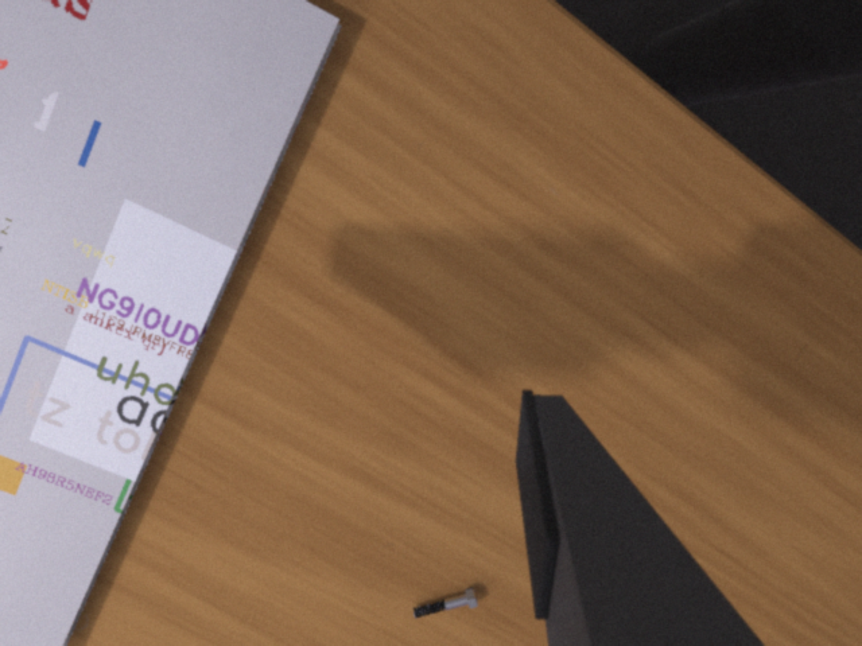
distance left right from fingers to the bolt?
4.3 centimeters to the right.
How much approach distance remains between the fingertips and the bolt?
7.0 centimeters.
gripper to the spot at pixel (819, 594) move?? left right up down fwd back
18.4 centimeters to the right, 14.5 centimeters down, 8.6 centimeters forward.
